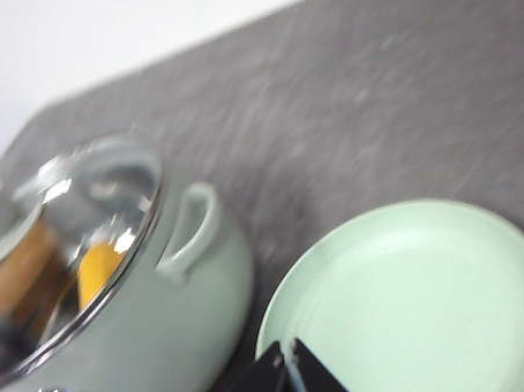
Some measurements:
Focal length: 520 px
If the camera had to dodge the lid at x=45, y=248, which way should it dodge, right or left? right
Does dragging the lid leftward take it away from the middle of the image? yes
